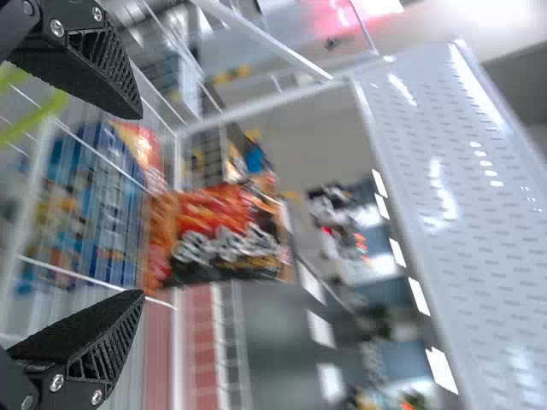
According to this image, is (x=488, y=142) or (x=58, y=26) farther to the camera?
(x=488, y=142)

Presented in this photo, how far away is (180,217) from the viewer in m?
0.46

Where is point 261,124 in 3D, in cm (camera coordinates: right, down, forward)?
(-9.7, -50.0, 213.5)

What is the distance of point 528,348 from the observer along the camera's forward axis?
1.074 feet

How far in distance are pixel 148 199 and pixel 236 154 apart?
42.70 inches

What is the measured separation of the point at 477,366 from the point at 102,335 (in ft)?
1.18

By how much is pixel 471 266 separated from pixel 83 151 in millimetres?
558

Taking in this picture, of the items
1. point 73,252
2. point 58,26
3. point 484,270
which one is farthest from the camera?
point 73,252

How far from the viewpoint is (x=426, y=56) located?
0.55 meters

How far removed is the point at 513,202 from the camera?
0.40 metres

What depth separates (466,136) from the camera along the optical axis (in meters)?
0.47

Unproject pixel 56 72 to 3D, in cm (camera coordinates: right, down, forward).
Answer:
(-7.6, -4.5, 11.5)

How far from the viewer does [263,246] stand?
18.01 inches

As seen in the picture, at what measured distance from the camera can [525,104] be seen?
87.52 inches

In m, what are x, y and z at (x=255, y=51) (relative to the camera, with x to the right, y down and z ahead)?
(-0.153, -1.090, 2.408)

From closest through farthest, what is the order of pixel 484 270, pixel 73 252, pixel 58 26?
pixel 58 26, pixel 484 270, pixel 73 252

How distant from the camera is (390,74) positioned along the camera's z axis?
559mm

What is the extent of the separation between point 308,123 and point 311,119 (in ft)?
0.12

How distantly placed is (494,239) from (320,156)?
1.98 meters

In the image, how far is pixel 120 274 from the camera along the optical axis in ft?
1.54

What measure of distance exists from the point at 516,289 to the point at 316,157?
2031mm

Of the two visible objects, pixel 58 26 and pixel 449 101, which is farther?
pixel 449 101
